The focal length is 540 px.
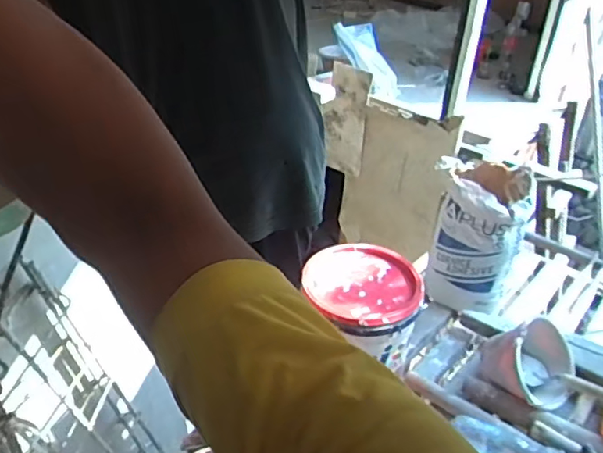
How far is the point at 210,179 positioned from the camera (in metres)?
0.732

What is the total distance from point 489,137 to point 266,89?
226.2 cm

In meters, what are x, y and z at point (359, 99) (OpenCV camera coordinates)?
(0.296, -0.646, 2.765)

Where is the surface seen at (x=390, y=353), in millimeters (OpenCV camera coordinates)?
(215, 309, 1321)

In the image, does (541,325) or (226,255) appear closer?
(226,255)

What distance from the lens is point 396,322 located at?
49.70 inches

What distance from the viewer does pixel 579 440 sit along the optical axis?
52.35 inches

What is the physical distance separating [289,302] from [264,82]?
46.2 centimetres

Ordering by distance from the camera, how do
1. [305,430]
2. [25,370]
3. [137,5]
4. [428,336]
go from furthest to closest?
[428,336] > [25,370] > [137,5] > [305,430]

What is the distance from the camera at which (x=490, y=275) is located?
1.682 m

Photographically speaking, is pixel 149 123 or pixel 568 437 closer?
pixel 149 123

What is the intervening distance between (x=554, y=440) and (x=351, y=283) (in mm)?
637

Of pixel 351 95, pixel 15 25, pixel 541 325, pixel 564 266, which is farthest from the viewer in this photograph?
pixel 351 95

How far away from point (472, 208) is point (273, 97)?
1.053 metres

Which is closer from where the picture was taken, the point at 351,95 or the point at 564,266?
the point at 564,266

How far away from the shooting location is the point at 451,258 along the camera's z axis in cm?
173.0

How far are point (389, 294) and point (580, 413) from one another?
0.651 meters

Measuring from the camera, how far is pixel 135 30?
0.745 meters

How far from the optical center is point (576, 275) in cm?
208.4

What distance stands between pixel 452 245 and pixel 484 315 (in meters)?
0.245

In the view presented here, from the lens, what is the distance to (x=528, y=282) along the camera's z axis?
7.565 feet

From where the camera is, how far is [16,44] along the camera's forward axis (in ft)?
0.841

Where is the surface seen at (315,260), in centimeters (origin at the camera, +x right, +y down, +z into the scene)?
(3.7, 8.7, 139.6)
